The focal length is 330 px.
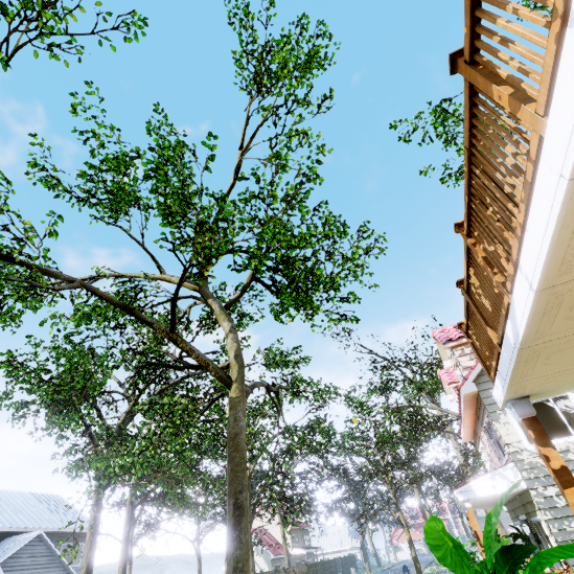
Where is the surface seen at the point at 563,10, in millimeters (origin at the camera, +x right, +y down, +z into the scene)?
(1105, -1111, 1385)

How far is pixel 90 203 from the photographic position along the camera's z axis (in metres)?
10.6

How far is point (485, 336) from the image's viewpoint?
430 cm

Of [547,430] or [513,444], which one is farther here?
[547,430]

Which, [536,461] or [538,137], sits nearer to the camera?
[538,137]

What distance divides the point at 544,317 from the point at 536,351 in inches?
28.6

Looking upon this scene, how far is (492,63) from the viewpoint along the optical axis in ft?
6.63

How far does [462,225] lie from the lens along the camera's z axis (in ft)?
11.7

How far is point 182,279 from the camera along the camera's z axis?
8006mm

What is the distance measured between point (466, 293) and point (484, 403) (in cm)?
961

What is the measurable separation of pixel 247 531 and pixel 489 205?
6806 millimetres

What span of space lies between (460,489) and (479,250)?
10.7m

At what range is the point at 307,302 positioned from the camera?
35.2ft

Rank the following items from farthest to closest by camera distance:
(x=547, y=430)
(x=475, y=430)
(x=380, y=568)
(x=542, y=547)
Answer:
(x=380, y=568) > (x=475, y=430) > (x=547, y=430) > (x=542, y=547)

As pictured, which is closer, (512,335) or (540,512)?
(512,335)

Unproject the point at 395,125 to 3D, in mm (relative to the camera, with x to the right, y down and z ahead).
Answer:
(4690, -7037, 14761)

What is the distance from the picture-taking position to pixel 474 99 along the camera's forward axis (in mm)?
2350

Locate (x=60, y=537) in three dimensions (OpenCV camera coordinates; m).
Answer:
(-16.63, 18.29, 23.87)

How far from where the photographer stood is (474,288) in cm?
399

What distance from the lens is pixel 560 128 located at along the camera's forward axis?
1.55 m

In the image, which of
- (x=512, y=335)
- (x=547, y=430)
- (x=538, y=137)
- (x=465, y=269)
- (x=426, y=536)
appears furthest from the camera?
(x=547, y=430)

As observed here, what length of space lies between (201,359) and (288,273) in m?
4.32

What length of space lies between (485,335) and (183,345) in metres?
6.76
